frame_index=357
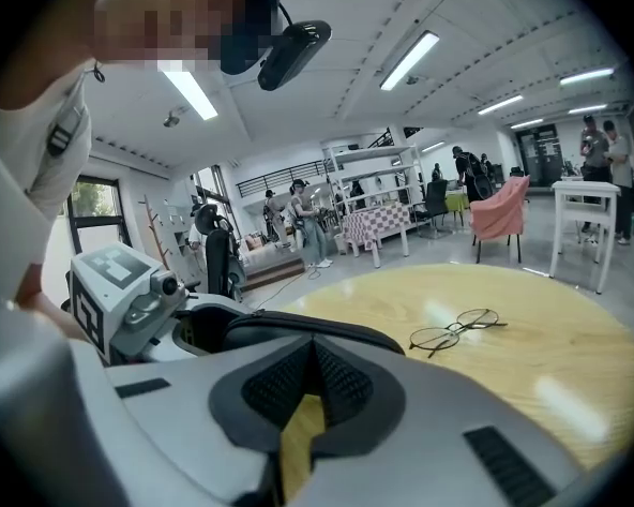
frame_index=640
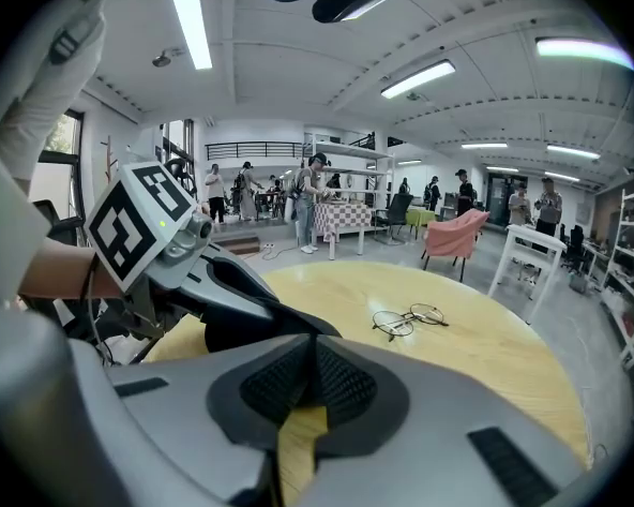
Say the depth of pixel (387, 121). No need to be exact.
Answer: The depth of pixel (387, 121) is 3.3m.
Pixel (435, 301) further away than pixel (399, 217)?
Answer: Nope.
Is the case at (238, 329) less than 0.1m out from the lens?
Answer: Nope.
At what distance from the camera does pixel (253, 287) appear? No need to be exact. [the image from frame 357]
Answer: Relative to the camera, pixel (253, 287) sits at a depth of 2.8m.
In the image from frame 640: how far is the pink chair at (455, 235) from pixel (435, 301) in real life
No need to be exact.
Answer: Measured point to point, pixel (435, 301) and the pink chair at (455, 235) are 1.9m apart.
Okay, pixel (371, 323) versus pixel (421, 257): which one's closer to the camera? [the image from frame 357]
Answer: Between pixel (371, 323) and pixel (421, 257), the lens is nearest to pixel (371, 323).
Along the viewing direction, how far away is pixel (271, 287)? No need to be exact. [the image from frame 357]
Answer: The range from the camera to pixel (271, 287) is 2.6m.
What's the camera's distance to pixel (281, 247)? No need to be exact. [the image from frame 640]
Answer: Pixel (281, 247) appears at a camera distance of 2.9m.
